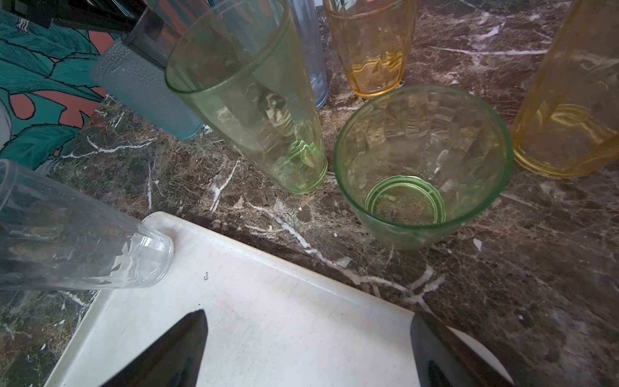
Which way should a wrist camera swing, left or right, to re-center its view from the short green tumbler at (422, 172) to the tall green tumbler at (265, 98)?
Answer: Left
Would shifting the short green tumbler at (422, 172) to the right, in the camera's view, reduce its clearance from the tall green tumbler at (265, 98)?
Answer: No
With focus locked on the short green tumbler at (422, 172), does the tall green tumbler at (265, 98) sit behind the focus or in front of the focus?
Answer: In front of the focus
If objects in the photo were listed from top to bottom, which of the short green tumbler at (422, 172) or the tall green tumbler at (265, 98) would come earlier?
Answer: The tall green tumbler
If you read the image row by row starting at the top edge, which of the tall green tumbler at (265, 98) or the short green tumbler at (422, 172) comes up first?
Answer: The tall green tumbler
